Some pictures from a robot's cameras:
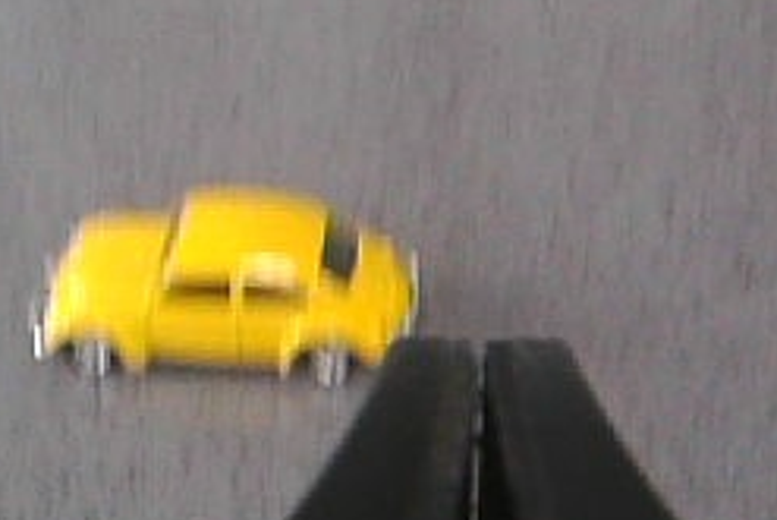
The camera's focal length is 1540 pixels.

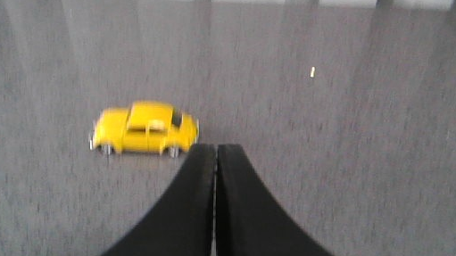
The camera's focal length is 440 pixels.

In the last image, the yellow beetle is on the left.
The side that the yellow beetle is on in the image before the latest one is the left.
